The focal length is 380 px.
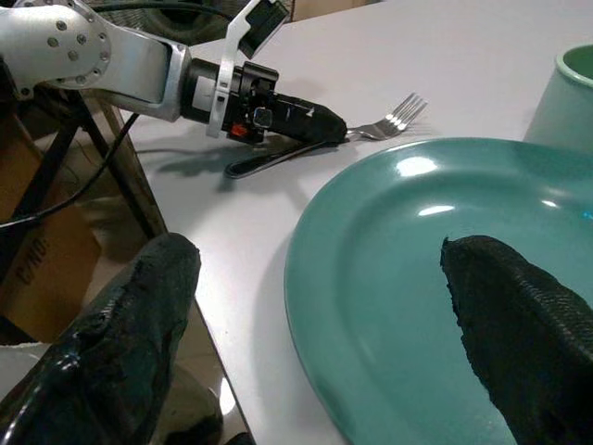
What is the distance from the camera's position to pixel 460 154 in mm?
263

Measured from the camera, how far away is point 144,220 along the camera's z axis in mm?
1176

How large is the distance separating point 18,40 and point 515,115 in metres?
0.388

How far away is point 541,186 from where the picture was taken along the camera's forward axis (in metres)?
0.252

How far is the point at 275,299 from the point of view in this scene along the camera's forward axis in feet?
0.720

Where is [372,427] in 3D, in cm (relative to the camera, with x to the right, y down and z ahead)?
(3.0, 8.3, 14.8)

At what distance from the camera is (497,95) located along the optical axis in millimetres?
373

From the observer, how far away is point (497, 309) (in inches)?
2.98

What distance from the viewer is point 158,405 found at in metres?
0.073

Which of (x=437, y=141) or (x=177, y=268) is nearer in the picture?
(x=177, y=268)

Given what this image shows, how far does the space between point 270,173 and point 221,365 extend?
0.159 metres

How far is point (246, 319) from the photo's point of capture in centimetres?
21.1

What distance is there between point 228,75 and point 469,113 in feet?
0.749

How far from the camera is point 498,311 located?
7.5 centimetres

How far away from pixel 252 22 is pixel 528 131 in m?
0.227

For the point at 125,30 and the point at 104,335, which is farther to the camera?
the point at 125,30

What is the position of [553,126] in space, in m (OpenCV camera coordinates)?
(0.181, -0.064, 0.262)

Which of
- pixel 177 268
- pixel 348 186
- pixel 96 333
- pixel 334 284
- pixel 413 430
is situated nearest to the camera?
pixel 96 333

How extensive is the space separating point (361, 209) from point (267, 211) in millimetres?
73

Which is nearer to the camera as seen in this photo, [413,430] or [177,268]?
[177,268]

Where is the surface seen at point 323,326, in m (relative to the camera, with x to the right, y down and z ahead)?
(0.014, 0.053, 0.183)

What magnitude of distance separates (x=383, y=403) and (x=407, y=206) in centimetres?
13.1

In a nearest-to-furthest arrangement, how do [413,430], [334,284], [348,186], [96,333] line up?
[96,333] → [413,430] → [334,284] → [348,186]
